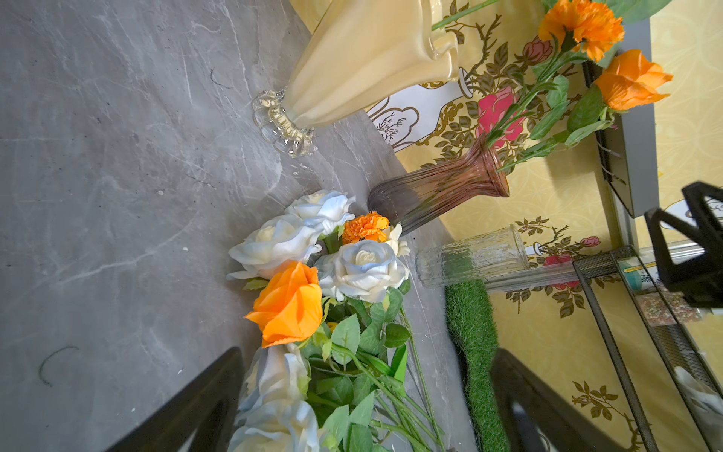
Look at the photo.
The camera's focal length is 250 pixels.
If the orange rose at (287, 314) were moved slightly leftward in the frame, would it get farther from the orange marigold at (586, 17) in the image?
yes
If you reflected this image in a mirror held along its bottom edge, would the reflection show the orange rose at (287, 314) to the right or left of the orange marigold at (586, 17)?
left
